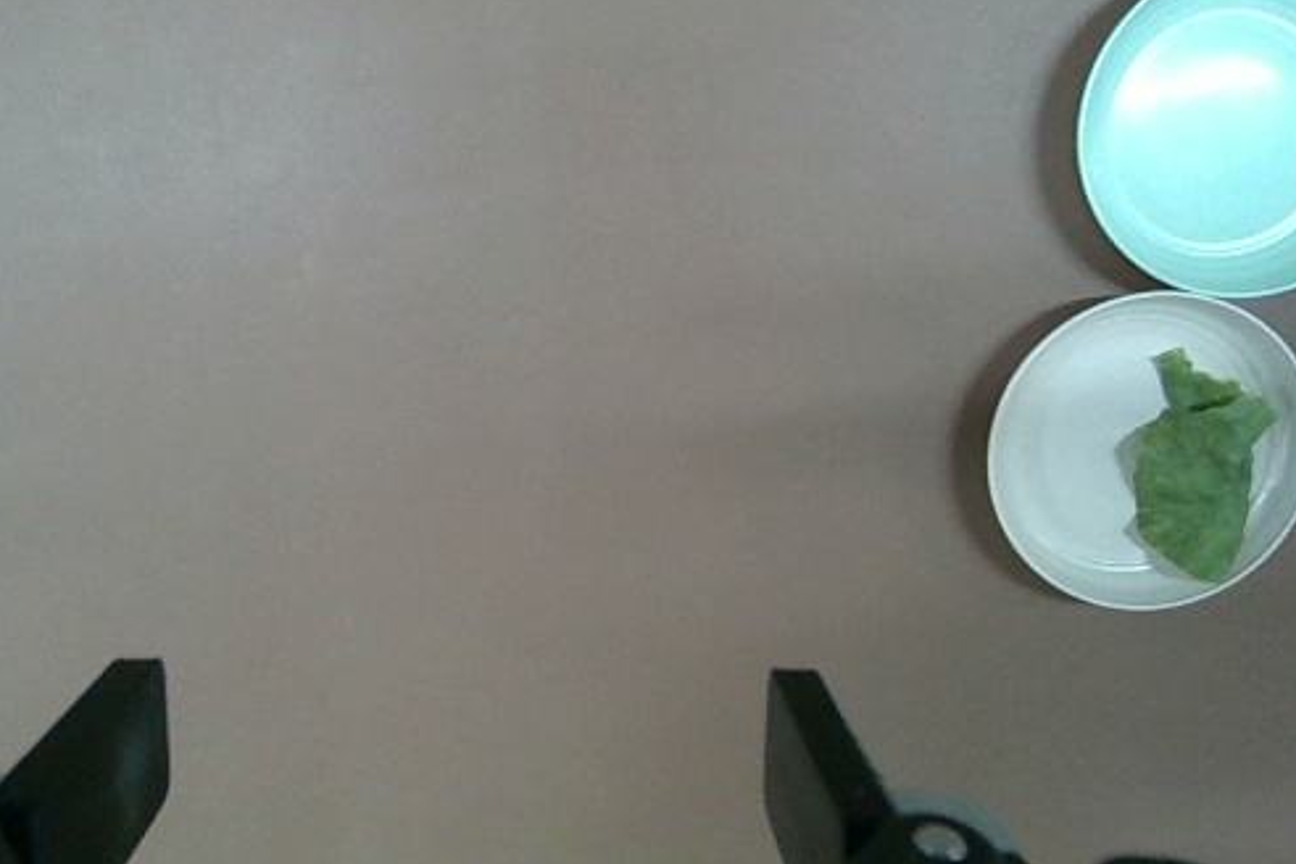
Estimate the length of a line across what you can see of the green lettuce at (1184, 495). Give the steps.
True size ~ 11.7 cm
Endpoints: (1168, 560), (1215, 376)
Size in pixels = sqrt((1215 - 1168)**2 + (560 - 376)**2) = 190 px
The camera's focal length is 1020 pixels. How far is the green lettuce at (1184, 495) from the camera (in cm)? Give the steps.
Distance = focal length * true size / size in pixels = 1020 * 11.7 / 190 = 62.8 cm
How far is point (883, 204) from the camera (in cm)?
61.7
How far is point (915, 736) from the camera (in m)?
0.664
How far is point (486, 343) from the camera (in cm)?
63.4
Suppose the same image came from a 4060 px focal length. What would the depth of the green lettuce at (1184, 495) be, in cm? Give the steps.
Distance = focal length * true size / size in pixels = 4060 * 11.7 / 190 = 250.0 cm
